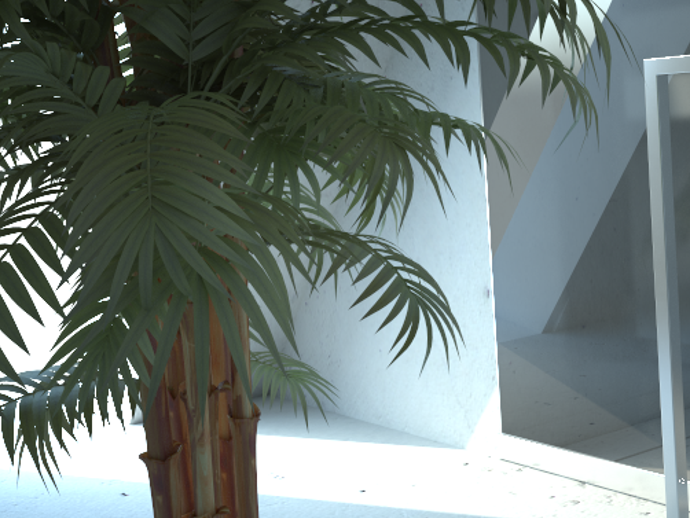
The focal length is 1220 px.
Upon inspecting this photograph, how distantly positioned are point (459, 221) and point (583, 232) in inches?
15.4

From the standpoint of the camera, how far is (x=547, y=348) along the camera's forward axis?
8.52ft

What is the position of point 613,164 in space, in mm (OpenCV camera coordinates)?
(529, -187, 2373)

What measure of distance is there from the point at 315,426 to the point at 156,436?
1879 millimetres

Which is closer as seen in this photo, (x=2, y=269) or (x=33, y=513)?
(x=2, y=269)

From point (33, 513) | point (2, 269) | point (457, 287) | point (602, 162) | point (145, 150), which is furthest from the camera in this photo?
point (457, 287)

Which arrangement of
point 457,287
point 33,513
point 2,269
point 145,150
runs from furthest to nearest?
point 457,287, point 33,513, point 145,150, point 2,269

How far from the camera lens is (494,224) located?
269 cm

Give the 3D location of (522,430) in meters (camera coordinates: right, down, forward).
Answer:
(0.39, 0.38, 2.70)

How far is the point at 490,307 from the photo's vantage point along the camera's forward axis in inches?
108

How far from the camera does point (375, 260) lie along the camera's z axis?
1484 mm

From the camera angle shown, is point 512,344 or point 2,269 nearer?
point 2,269

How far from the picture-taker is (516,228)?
2629mm

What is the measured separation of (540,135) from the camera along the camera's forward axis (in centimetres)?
253

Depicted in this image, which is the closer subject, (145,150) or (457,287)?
(145,150)

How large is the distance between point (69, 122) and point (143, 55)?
0.56 ft

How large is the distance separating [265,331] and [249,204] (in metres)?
0.14

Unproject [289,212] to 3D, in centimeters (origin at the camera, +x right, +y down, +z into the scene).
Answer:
(-5, -4, 100)

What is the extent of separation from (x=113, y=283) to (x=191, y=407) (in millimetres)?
466

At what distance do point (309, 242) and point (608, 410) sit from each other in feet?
4.45

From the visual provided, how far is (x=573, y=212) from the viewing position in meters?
2.48

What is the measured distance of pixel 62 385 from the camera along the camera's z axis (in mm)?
1298

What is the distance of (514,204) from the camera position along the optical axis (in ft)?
8.61
